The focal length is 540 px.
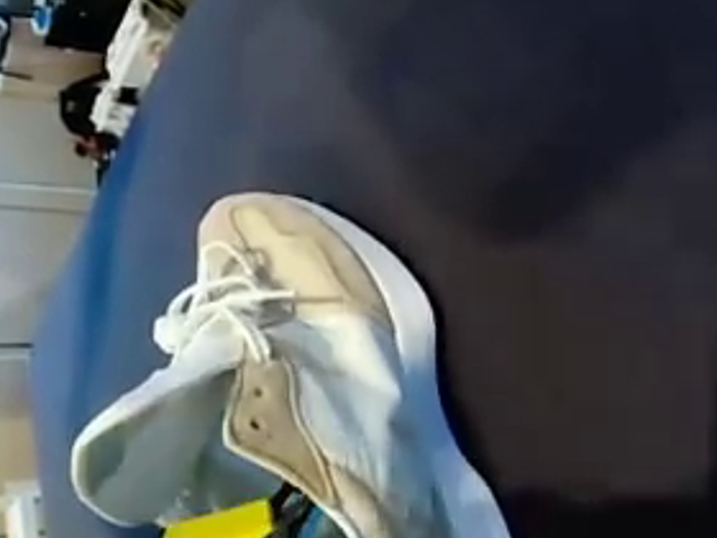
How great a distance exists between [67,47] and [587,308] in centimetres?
281.3

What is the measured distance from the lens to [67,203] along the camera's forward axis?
2454 mm

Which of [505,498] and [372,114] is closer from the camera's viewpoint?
[505,498]

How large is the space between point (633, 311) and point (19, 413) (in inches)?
90.64

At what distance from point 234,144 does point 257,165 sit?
39 millimetres

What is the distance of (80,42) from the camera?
7.599 ft

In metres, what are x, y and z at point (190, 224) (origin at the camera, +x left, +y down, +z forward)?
(0.141, -0.041, 0.450)

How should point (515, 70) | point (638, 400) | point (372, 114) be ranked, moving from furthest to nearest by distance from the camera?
point (372, 114)
point (515, 70)
point (638, 400)

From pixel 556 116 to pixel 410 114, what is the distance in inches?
3.37

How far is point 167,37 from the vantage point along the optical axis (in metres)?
2.106

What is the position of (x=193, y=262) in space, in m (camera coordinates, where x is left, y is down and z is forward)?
(0.137, -0.007, 0.441)

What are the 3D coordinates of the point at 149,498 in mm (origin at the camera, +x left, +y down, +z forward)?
(82, 93, 193)

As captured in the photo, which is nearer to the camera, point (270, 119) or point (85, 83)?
point (270, 119)

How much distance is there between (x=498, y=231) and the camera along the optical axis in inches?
9.48

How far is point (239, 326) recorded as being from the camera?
0.208m

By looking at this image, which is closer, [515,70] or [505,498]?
[505,498]

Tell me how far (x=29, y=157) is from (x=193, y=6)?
246.8 centimetres

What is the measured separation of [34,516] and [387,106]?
5.538 feet

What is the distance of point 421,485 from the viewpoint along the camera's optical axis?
19.3 centimetres

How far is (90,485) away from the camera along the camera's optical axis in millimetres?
167

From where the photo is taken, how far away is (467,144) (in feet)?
0.842

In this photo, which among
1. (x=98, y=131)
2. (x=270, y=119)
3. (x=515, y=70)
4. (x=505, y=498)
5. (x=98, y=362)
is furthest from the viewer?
(x=98, y=131)

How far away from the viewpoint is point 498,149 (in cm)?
24.4
